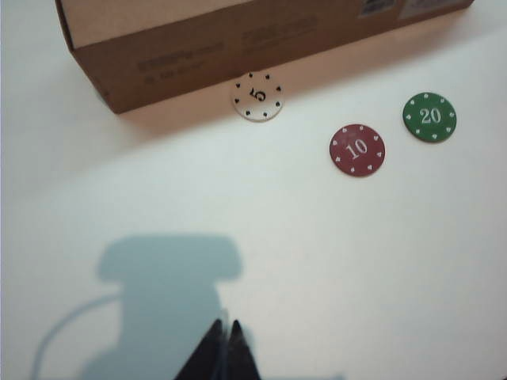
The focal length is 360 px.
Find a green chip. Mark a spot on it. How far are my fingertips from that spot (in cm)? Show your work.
Where the fingertips would meet: at (225, 334), depth ~ 9.5 cm
Green chip: at (428, 118), depth ~ 26.4 cm
Forward = object depth - fingertip depth = 26.4 - 9.5 = 16.9 cm
Right of the fingertips ~ 13.2 cm
Down from the fingertips ~ -9.1 cm
Distance = sqrt(forward**2 + right**2 + down**2) = sqrt(16.9**2 + 13.2**2 + (-9.1)**2) = 23.3 cm
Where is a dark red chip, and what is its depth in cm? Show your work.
Position in the image: (358, 150)
Edges: (329, 150), (384, 150)
Apparent span = 384 - 329 = 55 px
Actual span ~ 3.9 cm
Distance from the camera = focal length * actual span / apparent span = 360 * 3.9 / 55 = 25.5 cm
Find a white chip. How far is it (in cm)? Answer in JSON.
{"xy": [257, 96], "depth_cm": 26.0}
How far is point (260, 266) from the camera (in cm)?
23.3
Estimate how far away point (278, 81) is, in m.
0.266
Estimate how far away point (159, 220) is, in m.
0.238
